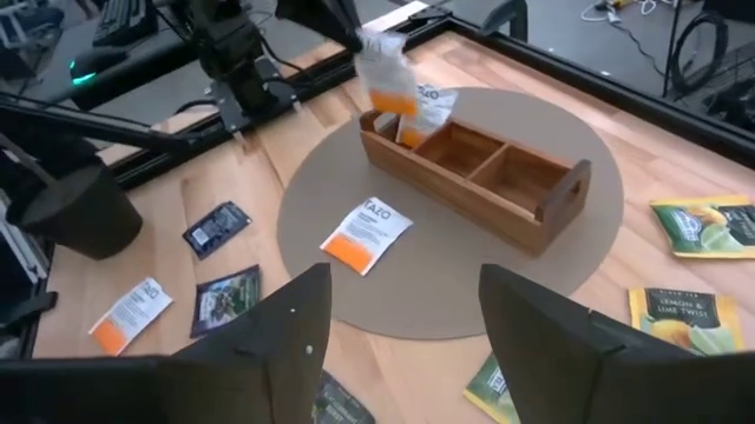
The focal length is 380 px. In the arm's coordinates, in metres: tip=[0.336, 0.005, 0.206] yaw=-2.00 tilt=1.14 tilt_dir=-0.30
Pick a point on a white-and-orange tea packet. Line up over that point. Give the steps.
White-and-orange tea packet: pixel (387, 72)
Going straight down, the gripper lands: below the image
Gap right in the image ≈ -0.016 m
Gap up in the image ≈ 0.250 m
Image right, in the arm's axes = (cos(yaw), sin(yaw)) = (cos(-2.00), sin(-2.00)) = (-0.416, -0.909)
Image up, in the arm's axes = (-sin(yaw), cos(yaw)) = (0.909, -0.416)
Move = gap right · image right + gap up · image up = -0.016 · (-0.416, -0.909) + 0.250 · (0.909, -0.416) = (0.234, -0.089) m
New position = tip + move = (0.336, 0.005) + (0.234, -0.089) = (0.570, -0.084) m
Distance to move = √(0.234² + (-0.089)²) = 0.250 m
Lined up already (within 0.02 m)? 0.250 ≥ 0.02, so no
